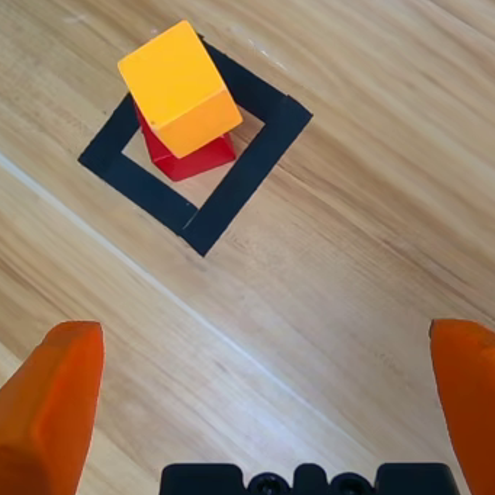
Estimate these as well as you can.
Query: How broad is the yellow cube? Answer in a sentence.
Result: The estimated width of the yellow cube is 0.037 metres.
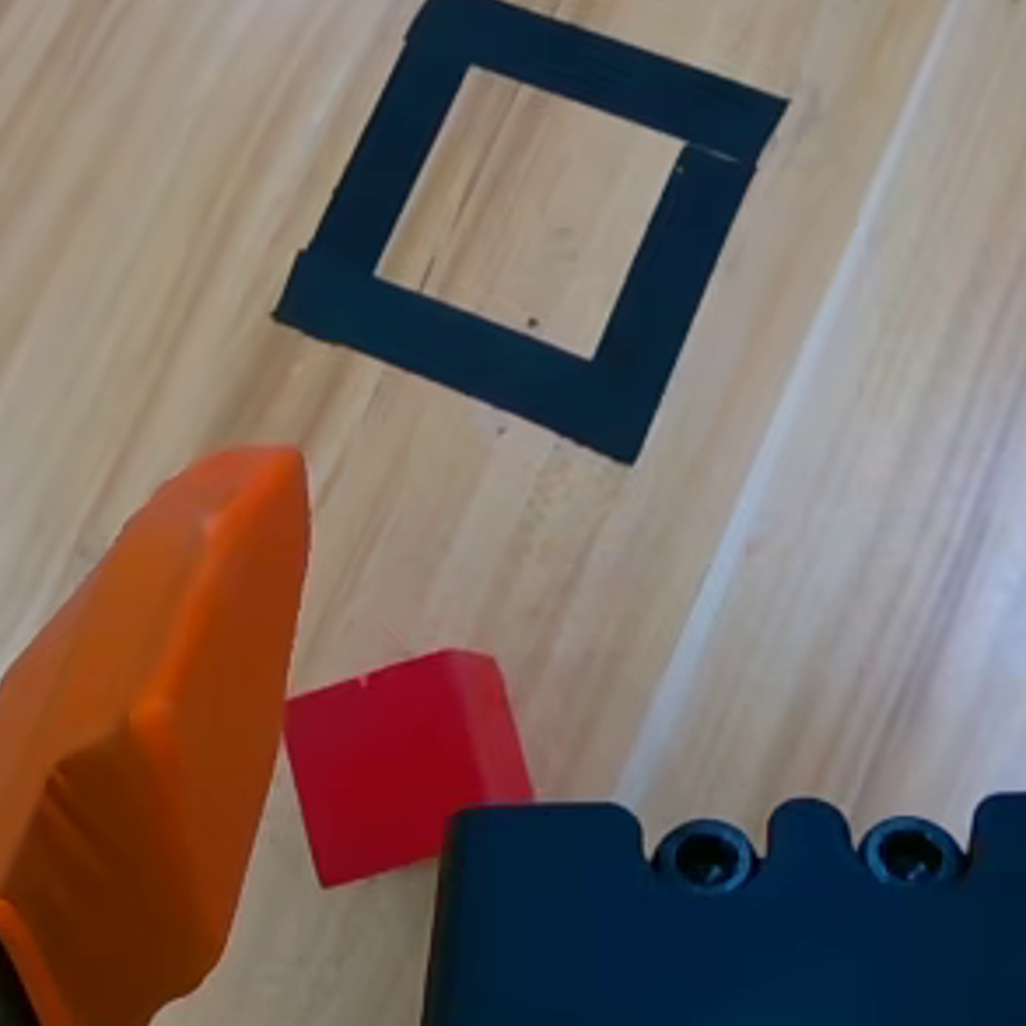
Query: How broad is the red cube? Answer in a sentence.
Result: The estimated width of the red cube is 0.049 metres.
